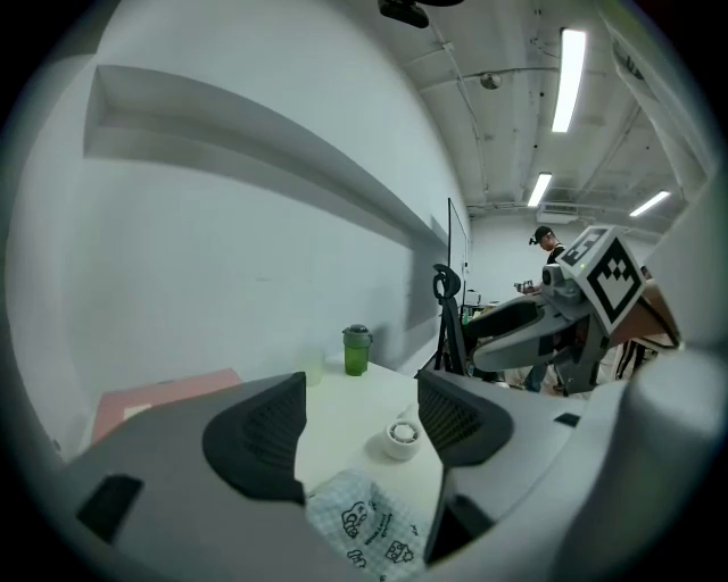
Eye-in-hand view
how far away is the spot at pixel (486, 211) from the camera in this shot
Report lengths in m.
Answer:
The distance between the lens and the spot at pixel (486, 211) is 3.68 m.
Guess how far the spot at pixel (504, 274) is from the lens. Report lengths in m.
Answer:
The range from the camera to the spot at pixel (504, 274) is 3.60 m.
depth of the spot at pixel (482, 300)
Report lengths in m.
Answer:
In camera coordinates, the spot at pixel (482, 300) has a depth of 3.91 m.
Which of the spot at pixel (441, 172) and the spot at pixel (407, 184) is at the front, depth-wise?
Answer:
Of the spot at pixel (407, 184) and the spot at pixel (441, 172), the one nearer the lens is the spot at pixel (407, 184).
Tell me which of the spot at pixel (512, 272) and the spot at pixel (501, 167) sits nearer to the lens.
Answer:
Of the spot at pixel (512, 272) and the spot at pixel (501, 167), the shallower in depth is the spot at pixel (501, 167).
